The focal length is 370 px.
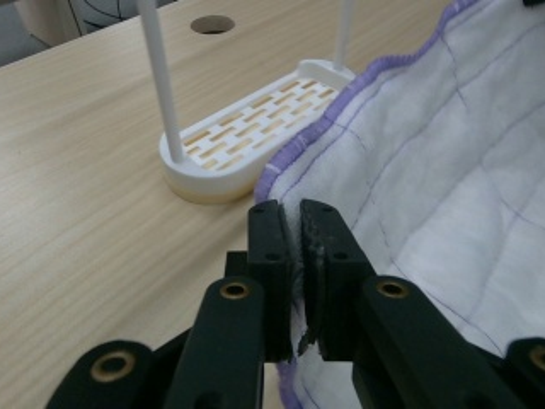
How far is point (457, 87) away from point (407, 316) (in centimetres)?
17.7

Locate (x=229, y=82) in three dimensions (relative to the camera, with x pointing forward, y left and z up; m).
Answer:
(0.326, 0.039, 0.108)

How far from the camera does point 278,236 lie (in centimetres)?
8.5

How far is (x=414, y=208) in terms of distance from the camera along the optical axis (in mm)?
202

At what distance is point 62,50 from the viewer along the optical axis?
0.36m

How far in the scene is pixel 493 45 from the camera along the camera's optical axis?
0.20 m

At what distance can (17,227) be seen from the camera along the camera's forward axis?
214mm

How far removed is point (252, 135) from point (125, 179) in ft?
0.30

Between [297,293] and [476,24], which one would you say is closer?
[297,293]

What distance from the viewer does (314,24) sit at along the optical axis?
411 millimetres

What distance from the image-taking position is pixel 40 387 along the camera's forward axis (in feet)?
0.52

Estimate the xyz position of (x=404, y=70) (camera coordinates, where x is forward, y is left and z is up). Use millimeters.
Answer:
(176, -62, 63)

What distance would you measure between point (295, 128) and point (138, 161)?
112mm

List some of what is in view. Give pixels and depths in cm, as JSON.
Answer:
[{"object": "cloth", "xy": [462, 171], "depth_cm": 22.1}]

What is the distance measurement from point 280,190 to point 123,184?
0.16 metres

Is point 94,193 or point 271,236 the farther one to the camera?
point 94,193

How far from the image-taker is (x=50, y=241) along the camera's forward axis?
0.686ft

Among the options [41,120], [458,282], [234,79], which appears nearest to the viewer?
[458,282]
